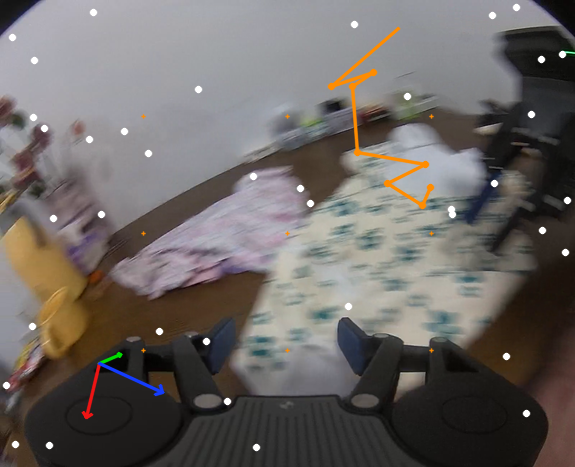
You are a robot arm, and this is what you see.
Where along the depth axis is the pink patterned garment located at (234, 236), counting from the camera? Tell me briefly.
Close to 395 mm.
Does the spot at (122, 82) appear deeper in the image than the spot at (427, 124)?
No
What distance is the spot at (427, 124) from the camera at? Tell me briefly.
Approximately 639 mm.
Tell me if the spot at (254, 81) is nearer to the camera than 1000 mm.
Yes
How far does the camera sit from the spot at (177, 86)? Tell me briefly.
520 mm from the camera.
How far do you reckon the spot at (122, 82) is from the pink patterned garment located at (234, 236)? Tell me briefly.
Straight line: 528 mm.
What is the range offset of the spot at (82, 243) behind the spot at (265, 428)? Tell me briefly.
Approximately 514 mm.
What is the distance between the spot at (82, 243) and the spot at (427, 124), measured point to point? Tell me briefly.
roughly 1024 mm
